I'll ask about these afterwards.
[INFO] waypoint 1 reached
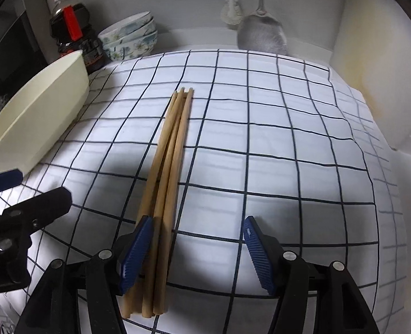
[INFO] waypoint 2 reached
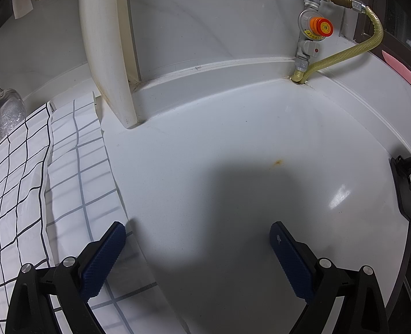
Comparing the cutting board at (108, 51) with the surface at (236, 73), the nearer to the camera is the cutting board at (108, 51).
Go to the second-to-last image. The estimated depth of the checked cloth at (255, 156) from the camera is 15.5 cm.
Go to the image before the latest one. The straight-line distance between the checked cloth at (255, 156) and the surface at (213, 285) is 11.2 cm.
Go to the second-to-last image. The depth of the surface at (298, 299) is 4.5 cm.
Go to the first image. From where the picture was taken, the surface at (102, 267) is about 6.0 cm away.
